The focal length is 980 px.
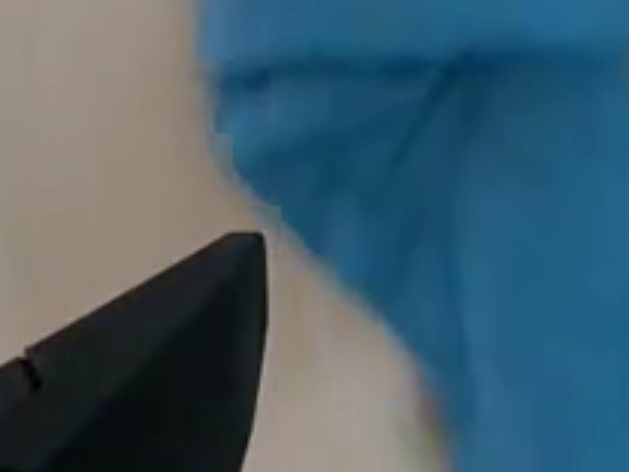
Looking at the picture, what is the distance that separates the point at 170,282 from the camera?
0.095 metres

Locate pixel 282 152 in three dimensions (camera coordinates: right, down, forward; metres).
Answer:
(-0.004, -0.012, 0.145)

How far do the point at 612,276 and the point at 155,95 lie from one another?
8.0 centimetres

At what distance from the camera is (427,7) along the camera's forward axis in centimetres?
13.8

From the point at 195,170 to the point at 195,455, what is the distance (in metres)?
0.082

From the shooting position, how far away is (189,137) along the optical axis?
164 mm

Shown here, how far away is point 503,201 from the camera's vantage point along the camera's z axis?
0.495ft

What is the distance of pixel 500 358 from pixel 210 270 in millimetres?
70

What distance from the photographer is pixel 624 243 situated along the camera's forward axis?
0.508 ft

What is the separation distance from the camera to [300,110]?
14.2cm

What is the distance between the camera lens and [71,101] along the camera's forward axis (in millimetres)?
162

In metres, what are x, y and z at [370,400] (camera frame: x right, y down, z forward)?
(0.010, 0.028, 0.172)

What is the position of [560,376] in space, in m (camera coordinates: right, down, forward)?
(0.039, 0.022, 0.154)

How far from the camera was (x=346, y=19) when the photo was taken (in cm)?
13.8

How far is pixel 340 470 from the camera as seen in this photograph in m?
0.173

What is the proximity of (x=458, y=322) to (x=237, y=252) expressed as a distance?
2.42 inches
